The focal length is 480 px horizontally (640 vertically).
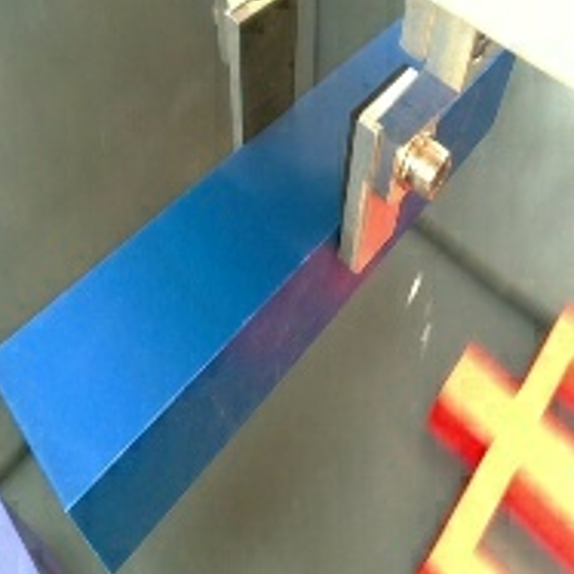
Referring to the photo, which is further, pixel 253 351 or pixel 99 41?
pixel 99 41

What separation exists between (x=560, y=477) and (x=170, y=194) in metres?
0.261

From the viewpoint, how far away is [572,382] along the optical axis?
296 mm

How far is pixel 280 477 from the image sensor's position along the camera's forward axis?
0.910ft

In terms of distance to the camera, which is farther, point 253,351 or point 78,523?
point 253,351

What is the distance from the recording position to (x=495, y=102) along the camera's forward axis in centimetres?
21.9

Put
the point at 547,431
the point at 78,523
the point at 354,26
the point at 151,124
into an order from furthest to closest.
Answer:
the point at 354,26, the point at 151,124, the point at 547,431, the point at 78,523

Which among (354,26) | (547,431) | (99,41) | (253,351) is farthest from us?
(354,26)

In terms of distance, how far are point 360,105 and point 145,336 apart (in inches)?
2.80

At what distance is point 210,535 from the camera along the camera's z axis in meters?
0.261

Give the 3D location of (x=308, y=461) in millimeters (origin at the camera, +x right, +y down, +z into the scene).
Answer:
(13, 77, 282)

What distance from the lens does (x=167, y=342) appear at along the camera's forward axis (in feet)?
0.403

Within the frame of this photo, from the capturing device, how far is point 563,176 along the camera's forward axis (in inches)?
12.56

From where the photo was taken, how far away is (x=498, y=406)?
269mm

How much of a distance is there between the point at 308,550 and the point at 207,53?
252 mm

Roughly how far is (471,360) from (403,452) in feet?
0.186

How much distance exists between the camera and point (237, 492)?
0.894 ft

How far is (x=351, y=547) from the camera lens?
0.261 metres

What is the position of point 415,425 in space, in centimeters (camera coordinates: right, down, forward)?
(7.9, 6.3, 29.5)

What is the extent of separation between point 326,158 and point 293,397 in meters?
0.166

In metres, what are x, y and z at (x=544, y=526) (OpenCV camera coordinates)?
(0.138, 0.096, 0.258)

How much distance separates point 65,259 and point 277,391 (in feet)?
0.462

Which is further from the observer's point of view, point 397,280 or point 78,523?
point 397,280
